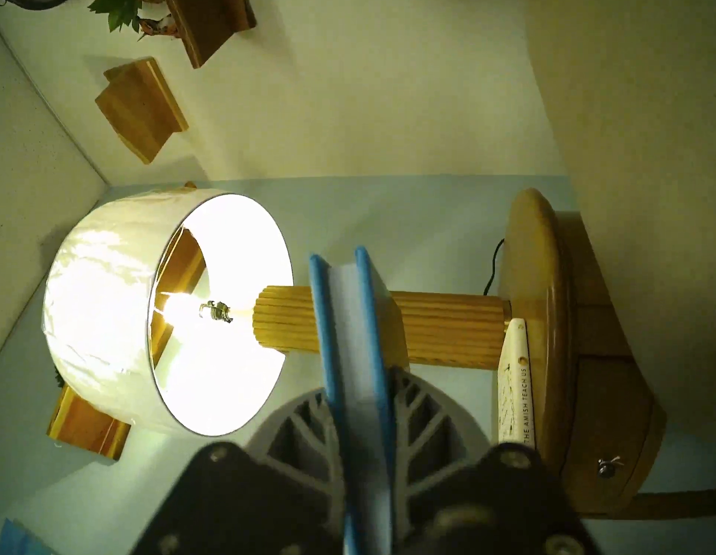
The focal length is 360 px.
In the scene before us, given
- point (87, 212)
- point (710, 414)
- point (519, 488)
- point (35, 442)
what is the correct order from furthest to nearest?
point (87, 212) > point (35, 442) > point (710, 414) > point (519, 488)

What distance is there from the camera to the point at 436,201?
4.121ft

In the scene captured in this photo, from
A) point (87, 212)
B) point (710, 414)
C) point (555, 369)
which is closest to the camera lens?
point (710, 414)

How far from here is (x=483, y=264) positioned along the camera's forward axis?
3.509 ft

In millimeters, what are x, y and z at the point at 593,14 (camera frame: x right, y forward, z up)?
(127, 166, 143)

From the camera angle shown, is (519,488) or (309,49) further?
(309,49)

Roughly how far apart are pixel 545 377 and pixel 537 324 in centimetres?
6.2

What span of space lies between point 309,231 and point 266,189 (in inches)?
13.61

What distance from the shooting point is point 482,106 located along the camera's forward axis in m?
1.074

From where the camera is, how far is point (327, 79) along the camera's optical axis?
1.116 m

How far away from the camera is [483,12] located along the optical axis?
0.844 meters

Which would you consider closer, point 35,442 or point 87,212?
point 35,442

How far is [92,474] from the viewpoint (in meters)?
0.901

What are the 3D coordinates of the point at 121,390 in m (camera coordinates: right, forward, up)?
(-0.359, 0.512, -0.170)

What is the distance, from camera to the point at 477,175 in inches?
50.97

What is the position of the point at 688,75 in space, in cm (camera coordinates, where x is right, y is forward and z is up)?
(11.3, 9.8, 7.0)

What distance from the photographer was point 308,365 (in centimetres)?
98.2

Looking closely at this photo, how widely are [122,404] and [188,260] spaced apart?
779 mm

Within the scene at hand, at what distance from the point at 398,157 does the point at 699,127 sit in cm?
127.3

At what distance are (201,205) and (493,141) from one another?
979 mm

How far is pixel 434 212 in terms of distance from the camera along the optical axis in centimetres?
122.8

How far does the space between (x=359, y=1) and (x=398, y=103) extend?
323 millimetres

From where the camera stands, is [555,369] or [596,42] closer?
[596,42]
